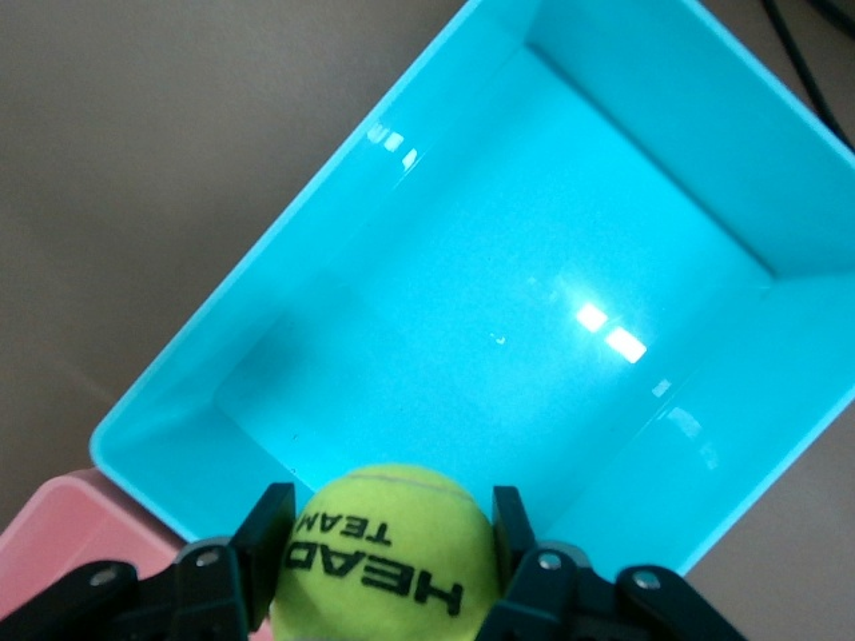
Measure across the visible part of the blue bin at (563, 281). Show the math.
Physical size ~ 24.0 cm
Edges: (322, 169), (730, 525)
Size in pixels = sqrt((730 - 322)**2 + (525 - 169)**2) = 541 px
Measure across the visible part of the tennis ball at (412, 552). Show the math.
Physical size ~ 5.3 cm
Edges: (285, 552), (493, 552)
Size in pixels = 493 - 285 = 208 px
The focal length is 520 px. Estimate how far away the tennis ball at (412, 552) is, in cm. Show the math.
Depth = focal length * physical size / size in pixels = 520 * 5.3 / 208 = 13.2 cm
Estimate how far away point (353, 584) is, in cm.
11.8
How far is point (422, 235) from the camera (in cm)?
32.2
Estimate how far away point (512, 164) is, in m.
0.320
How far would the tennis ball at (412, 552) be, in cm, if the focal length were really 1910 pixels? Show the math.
Depth = focal length * physical size / size in pixels = 1910 * 5.3 / 208 = 48.7 cm
